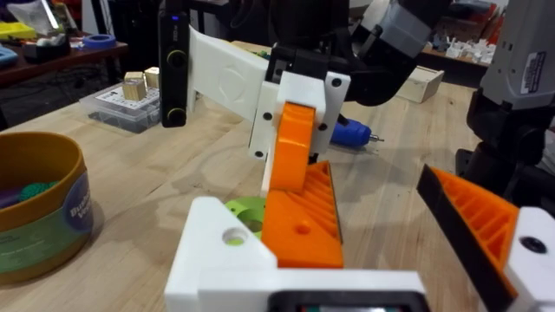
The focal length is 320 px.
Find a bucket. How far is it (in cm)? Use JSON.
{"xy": [39, 216], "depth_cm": 27.1}
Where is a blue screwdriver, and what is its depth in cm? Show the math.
Pixel: (352, 134)
Edge pixels: (355, 147), (361, 123)
Size in the image = √((361 - 355)² + (147 - 123)²) = 25 px
Physical size ≈ 4.1 cm
Depth = focal length × physical size / size in the image = 320 × 4.1 / 25 = 52.5 cm
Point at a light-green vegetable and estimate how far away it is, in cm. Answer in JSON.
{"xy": [247, 212], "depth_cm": 36.6}
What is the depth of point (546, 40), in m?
0.308
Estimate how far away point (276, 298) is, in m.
0.064
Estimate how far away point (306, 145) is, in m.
0.124
